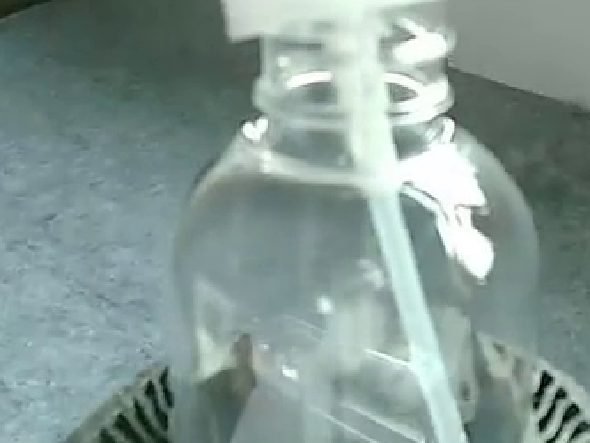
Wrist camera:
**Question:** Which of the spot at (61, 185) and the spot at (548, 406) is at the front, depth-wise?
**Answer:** The nearer one is the spot at (548, 406).

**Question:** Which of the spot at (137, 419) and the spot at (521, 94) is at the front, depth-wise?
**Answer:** The nearer one is the spot at (137, 419).

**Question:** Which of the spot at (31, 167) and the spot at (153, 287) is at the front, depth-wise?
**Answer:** The nearer one is the spot at (153, 287).

